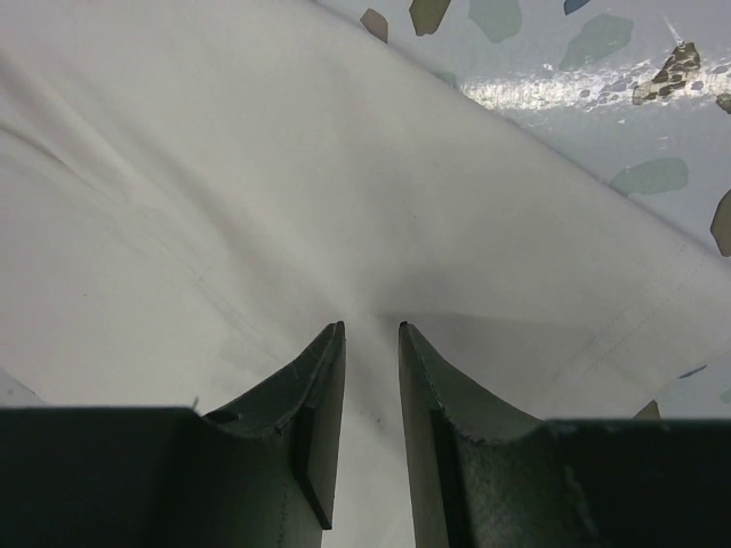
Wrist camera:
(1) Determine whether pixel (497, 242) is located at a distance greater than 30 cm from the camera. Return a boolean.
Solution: false
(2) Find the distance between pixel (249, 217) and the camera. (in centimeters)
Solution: approx. 18 cm
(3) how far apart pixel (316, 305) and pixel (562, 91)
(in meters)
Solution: approx. 0.12 m
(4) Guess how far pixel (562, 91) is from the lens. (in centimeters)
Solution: approx. 14 cm
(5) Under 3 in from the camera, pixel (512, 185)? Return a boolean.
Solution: false
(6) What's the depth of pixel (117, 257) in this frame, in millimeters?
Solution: approx. 212 mm
